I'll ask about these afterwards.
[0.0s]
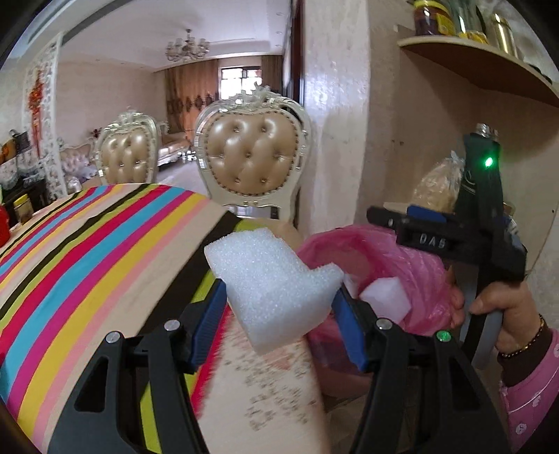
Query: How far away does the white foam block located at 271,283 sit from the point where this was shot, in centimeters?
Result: The white foam block located at 271,283 has a depth from the camera of 11.9 centimeters.
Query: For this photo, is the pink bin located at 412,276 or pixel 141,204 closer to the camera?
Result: Between the pink bin located at 412,276 and pixel 141,204, the one that comes first in depth is the pink bin located at 412,276.
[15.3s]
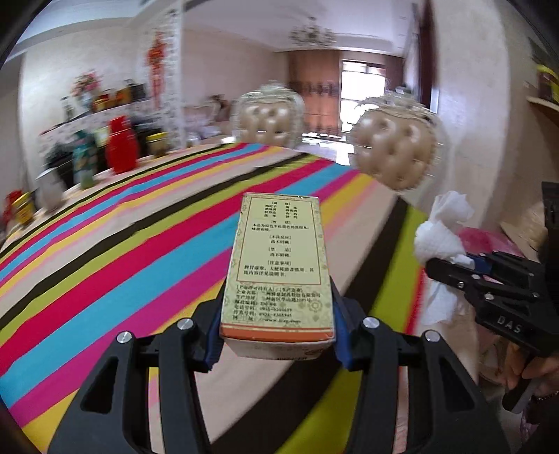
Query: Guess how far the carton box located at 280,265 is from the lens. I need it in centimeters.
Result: In this image, the depth of the carton box located at 280,265 is roughly 10.5 centimeters.
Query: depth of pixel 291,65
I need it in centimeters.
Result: Relative to the camera, pixel 291,65 sits at a depth of 440.5 centimeters.
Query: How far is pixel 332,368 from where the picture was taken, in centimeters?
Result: Pixel 332,368 lies at roughly 16.1 centimeters from the camera.
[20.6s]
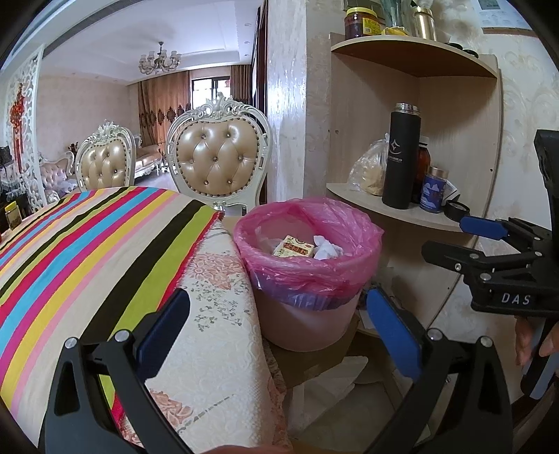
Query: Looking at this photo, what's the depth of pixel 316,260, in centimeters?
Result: Relative to the camera, pixel 316,260 sits at a depth of 25.2 centimeters.
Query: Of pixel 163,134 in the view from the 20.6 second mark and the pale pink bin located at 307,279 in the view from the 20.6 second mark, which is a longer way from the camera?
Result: Of the two, pixel 163,134 in the view from the 20.6 second mark and the pale pink bin located at 307,279 in the view from the 20.6 second mark, the farther is pixel 163,134 in the view from the 20.6 second mark.
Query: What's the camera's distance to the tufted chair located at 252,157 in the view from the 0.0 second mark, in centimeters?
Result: The distance between the lens and the tufted chair located at 252,157 in the view from the 0.0 second mark is 88.6 centimeters.
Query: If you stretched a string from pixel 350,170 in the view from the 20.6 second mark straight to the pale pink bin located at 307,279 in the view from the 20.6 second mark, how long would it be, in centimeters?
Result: As the crow flies, pixel 350,170 in the view from the 20.6 second mark to the pale pink bin located at 307,279 in the view from the 20.6 second mark is 37.7 centimeters.
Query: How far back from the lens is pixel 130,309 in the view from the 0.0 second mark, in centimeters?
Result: From the lens, pixel 130,309 in the view from the 0.0 second mark is about 20.4 centimeters away.
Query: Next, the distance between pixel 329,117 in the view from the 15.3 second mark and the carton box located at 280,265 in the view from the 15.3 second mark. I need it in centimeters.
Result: The real-world distance between pixel 329,117 in the view from the 15.3 second mark and the carton box located at 280,265 in the view from the 15.3 second mark is approximately 555.9 centimeters.
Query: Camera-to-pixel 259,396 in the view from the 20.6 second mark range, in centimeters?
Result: Pixel 259,396 in the view from the 20.6 second mark sits 13.2 centimeters from the camera.
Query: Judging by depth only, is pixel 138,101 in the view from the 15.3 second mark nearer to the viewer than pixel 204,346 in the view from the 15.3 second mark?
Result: no
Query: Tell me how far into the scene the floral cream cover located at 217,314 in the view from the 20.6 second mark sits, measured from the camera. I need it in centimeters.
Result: The photo places the floral cream cover located at 217,314 in the view from the 20.6 second mark at a depth of 20.4 centimeters.
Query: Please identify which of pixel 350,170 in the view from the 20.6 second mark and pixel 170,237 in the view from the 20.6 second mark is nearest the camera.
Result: Between pixel 350,170 in the view from the 20.6 second mark and pixel 170,237 in the view from the 20.6 second mark, the one that comes first in depth is pixel 170,237 in the view from the 20.6 second mark.
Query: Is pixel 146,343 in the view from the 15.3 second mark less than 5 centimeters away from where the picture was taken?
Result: no
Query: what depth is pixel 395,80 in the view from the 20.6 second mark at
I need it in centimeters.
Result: In camera coordinates, pixel 395,80 in the view from the 20.6 second mark has a depth of 40.8 centimeters.
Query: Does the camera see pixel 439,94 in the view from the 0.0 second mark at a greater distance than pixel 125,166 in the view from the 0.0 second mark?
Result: no
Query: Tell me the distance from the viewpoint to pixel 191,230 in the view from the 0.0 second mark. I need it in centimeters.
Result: The photo places pixel 191,230 in the view from the 0.0 second mark at a depth of 36.9 centimeters.
